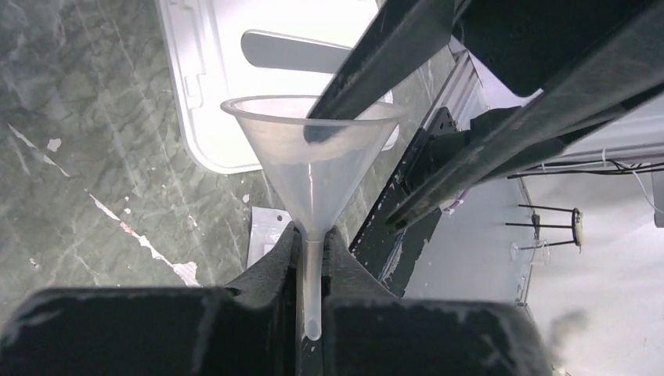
What distance is the spot at pixel (49, 256) from the camera at (meters)? Leave out the unit.
Answer:
0.208
What distance is the spot at pixel (86, 157) from the camera at (meters)? Leave out the unit.
Answer:
0.226
What distance is the spot at pixel (25, 289) from the camera at (meters)? Leave out the unit.
Answer:
0.199
What distance is the spot at pixel (79, 212) from the camera at (meters)? Leave out the unit.
Answer:
0.221
What distance is the spot at pixel (315, 36) from the camera at (meters)? Leave out the unit.
Answer:
0.362
What distance is the spot at pixel (220, 95) from the camera at (meters)? Leave out the unit.
Answer:
0.282
Report the depth value at the spot at pixel (337, 164). Use meters. Leave out the unit.
Answer:
0.102
